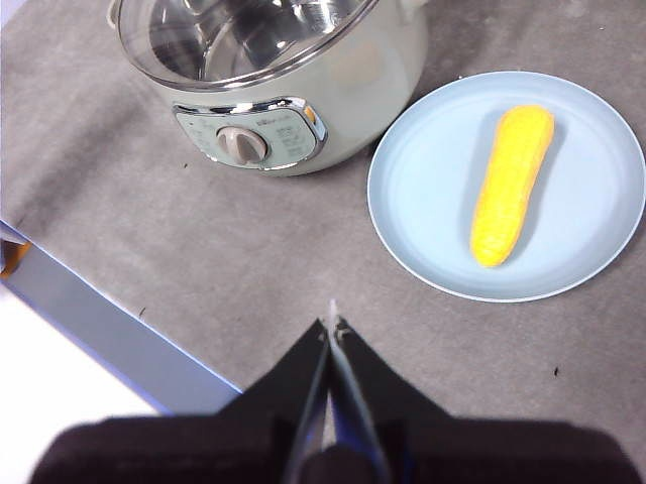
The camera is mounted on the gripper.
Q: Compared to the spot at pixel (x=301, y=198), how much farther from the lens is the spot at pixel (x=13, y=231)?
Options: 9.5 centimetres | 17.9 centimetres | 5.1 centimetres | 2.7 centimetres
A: 9.5 centimetres
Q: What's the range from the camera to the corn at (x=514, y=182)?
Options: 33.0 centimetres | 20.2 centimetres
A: 33.0 centimetres
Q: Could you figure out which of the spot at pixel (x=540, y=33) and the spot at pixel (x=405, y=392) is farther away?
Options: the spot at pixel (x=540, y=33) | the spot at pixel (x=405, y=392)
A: the spot at pixel (x=540, y=33)
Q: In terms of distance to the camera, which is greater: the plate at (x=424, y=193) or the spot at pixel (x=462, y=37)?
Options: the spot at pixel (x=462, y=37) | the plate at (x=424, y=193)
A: the spot at pixel (x=462, y=37)
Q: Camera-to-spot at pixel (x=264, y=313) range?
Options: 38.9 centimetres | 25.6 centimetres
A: 38.9 centimetres
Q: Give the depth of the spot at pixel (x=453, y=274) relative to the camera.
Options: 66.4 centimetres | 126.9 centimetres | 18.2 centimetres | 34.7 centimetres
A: 34.7 centimetres
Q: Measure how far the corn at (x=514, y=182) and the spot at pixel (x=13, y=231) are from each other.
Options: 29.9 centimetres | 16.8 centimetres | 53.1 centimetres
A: 53.1 centimetres
